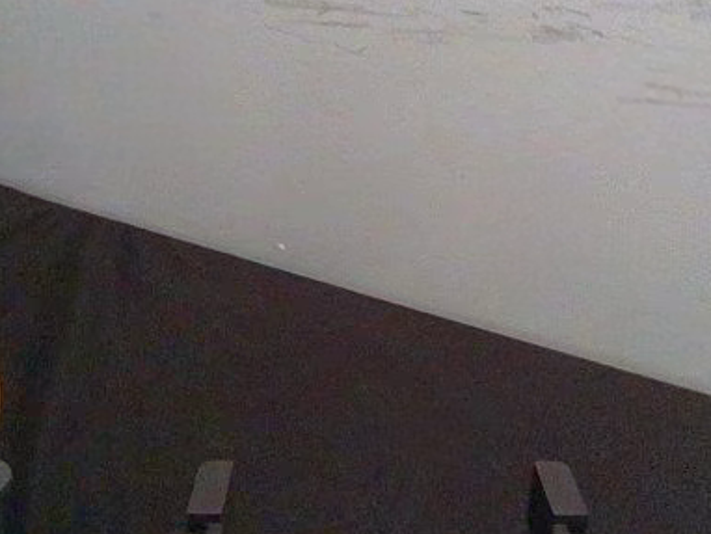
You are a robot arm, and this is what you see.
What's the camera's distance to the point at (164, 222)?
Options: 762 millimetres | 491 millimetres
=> 491 millimetres
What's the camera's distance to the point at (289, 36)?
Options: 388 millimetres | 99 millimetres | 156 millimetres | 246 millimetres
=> 388 millimetres
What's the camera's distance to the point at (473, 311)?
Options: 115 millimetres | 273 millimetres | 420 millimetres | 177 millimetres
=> 420 millimetres
